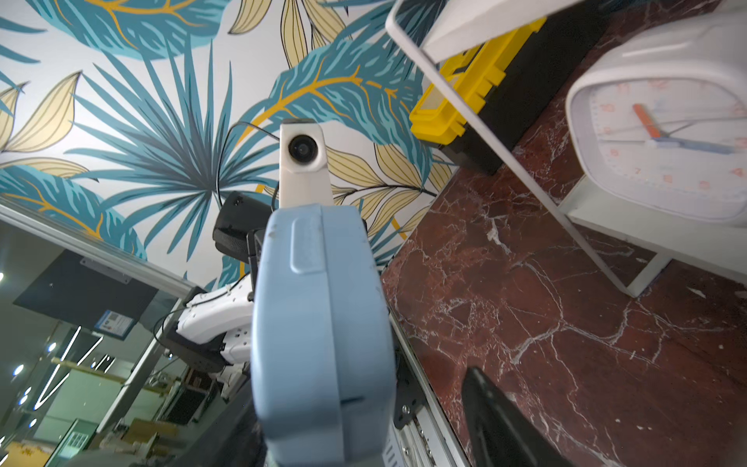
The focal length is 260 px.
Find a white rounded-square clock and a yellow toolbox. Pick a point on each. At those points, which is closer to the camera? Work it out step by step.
White rounded-square clock: at (657, 111), depth ≈ 13.8 cm
Yellow toolbox: at (473, 70), depth ≈ 46.7 cm
Compare the depths: 13.8 < 46.7
Closer: white rounded-square clock
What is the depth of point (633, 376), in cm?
25.7
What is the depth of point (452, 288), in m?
0.49
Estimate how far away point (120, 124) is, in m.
0.54
